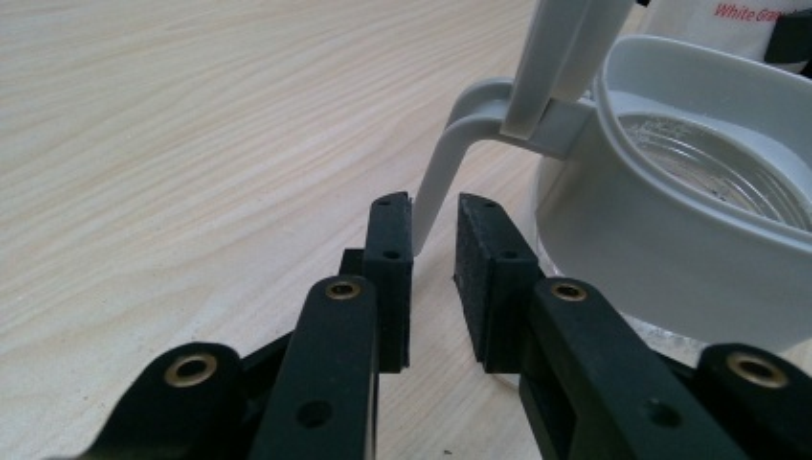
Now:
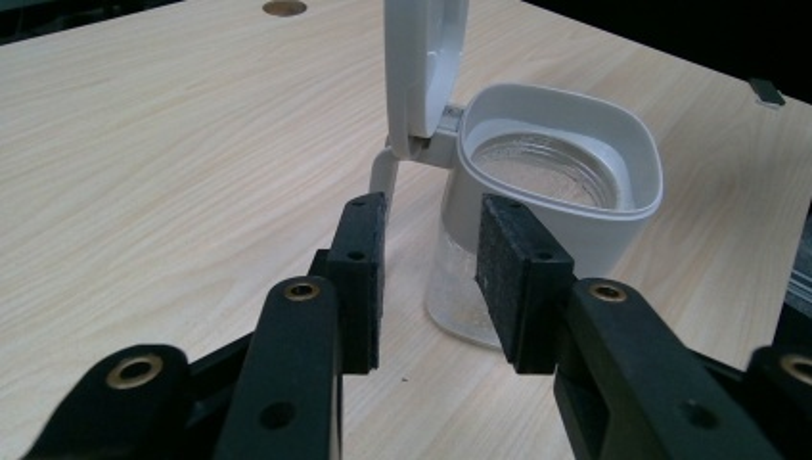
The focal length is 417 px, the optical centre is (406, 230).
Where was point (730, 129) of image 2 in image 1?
out of view
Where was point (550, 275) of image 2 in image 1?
on the gripper
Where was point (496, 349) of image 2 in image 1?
hidden
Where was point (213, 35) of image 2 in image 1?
out of view
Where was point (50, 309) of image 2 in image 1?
out of view
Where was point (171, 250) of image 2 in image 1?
[127, 238]
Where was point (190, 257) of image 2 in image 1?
[153, 251]
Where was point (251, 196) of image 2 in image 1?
[243, 172]
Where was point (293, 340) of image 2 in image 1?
on the gripper
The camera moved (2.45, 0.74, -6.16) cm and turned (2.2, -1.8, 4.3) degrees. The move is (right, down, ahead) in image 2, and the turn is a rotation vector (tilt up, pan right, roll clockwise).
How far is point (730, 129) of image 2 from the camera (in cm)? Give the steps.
Match in image 1: out of view, so can't triangulate
Depth by eye ≈ 36.6 cm
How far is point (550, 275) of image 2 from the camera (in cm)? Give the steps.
Match in image 1: it moves with the camera, so can't triangulate
Depth by eye ≈ 8.1 cm
